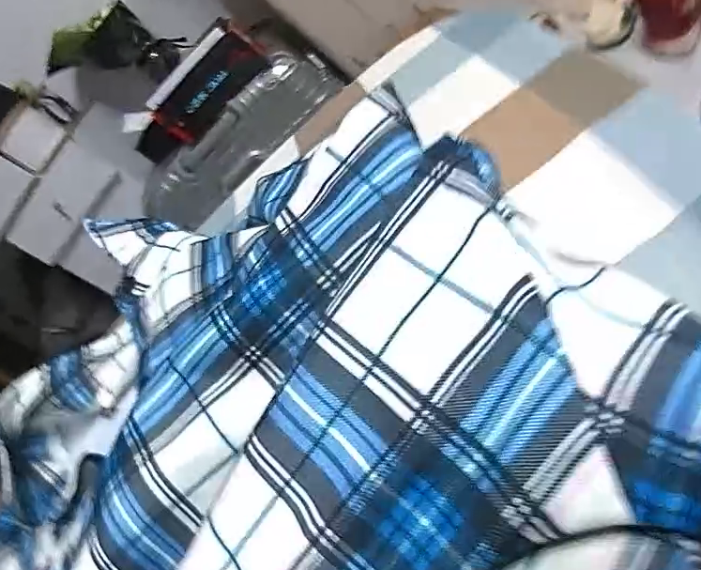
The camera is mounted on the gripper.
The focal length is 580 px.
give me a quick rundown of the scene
A blue, white and black plaid garment is spread out rumpled across most of the view, on a cloth with big pale blue, tan and white checks. Behind it at upper left are a clear plastic container and a black and red box with blue lettering. There are white drawers or cabinets at the left and a red object at the top right corner.
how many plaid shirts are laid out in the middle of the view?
Just one
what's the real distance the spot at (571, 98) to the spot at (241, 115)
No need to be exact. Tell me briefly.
101 centimetres or so.
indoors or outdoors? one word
Indoors
